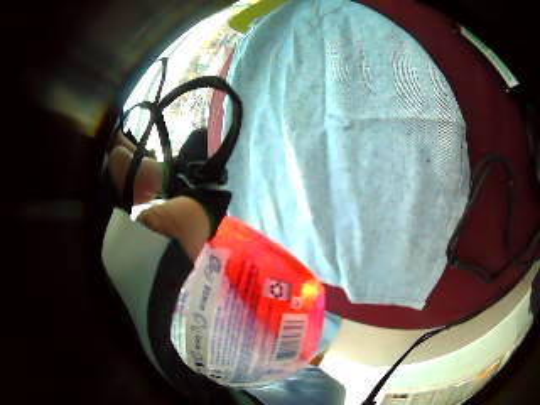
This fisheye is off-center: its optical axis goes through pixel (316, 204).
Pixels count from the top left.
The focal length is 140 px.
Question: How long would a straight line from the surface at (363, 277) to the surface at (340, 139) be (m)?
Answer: Somewhere around 0.185 metres.

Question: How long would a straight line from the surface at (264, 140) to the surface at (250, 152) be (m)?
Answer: Somewhere around 0.041 metres.

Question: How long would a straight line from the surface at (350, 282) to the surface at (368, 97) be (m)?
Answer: Somewhere around 0.244 metres.

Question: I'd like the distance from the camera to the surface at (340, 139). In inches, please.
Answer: Roughly 5.4 inches from the viewpoint.

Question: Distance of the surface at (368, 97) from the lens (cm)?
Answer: About 10.4 centimetres.

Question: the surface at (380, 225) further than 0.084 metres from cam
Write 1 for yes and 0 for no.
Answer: 1

